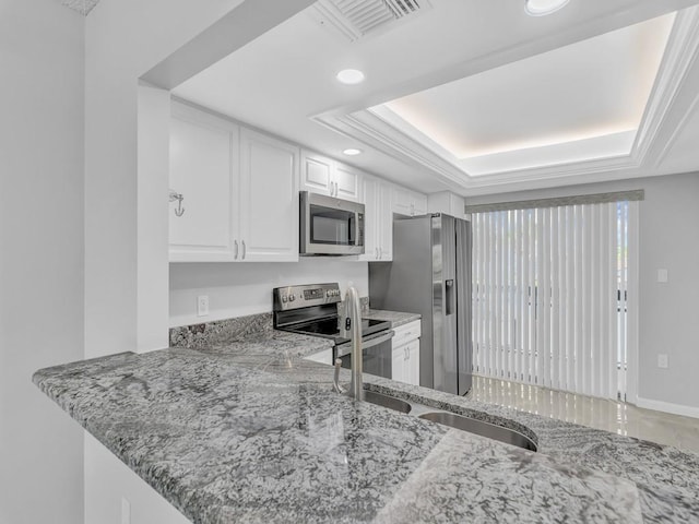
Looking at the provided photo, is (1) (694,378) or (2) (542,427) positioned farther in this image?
(1) (694,378)

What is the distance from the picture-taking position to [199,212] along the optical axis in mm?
1866

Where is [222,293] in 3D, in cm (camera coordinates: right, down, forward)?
(-80, 20, 228)

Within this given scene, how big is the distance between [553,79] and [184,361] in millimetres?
2555

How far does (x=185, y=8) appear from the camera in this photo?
102 cm

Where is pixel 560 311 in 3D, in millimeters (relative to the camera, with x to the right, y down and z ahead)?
(2312, 544, 3945)

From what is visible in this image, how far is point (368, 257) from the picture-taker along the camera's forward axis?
325cm

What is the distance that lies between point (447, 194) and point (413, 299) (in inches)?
56.4

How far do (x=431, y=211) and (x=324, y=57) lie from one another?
119 inches

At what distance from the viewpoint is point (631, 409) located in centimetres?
355

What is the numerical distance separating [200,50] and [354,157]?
1.80 m

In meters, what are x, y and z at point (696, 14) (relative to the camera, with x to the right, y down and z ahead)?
(1.36, -0.97, 1.42)

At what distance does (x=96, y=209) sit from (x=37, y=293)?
1.34ft

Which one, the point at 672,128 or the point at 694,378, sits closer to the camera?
the point at 672,128

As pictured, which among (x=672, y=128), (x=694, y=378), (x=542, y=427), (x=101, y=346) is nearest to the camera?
(x=542, y=427)

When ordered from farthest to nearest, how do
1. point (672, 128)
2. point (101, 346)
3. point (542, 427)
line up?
point (672, 128), point (101, 346), point (542, 427)

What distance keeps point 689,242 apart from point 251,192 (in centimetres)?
400

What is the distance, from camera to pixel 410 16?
120 cm

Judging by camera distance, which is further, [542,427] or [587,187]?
[587,187]

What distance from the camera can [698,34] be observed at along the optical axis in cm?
147

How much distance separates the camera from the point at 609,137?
3.17 metres

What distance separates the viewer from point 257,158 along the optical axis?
2.20 m

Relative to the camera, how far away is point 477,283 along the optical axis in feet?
14.7
